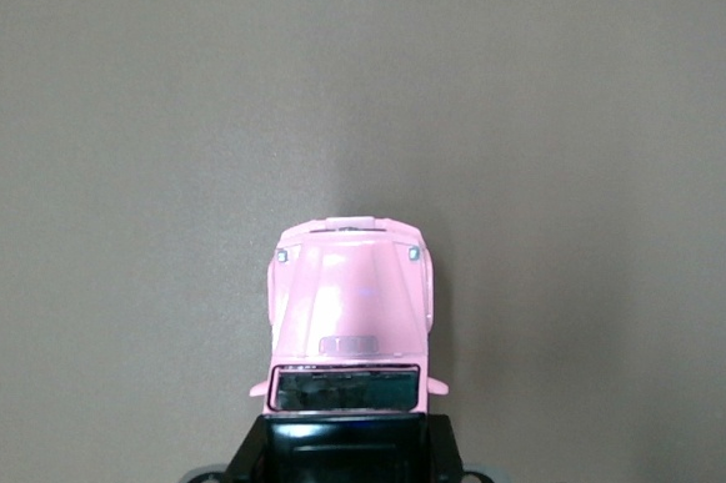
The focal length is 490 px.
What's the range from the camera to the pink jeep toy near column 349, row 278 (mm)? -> Looks like 143 millimetres.
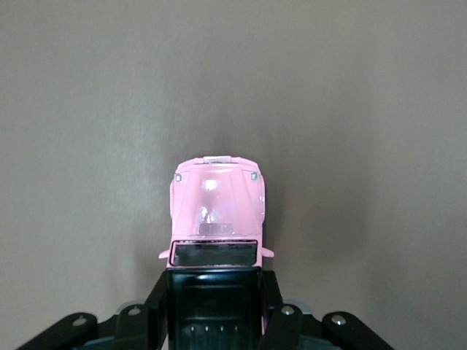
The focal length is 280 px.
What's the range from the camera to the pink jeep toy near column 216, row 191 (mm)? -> Looks like 144 millimetres.
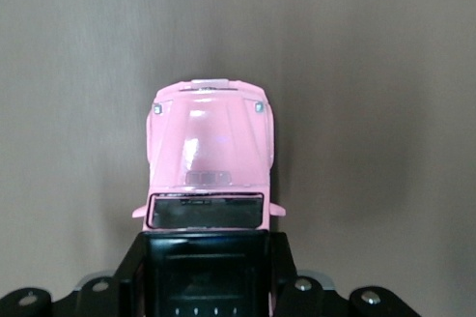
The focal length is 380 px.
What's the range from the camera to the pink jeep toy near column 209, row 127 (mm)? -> Looks like 141 millimetres.
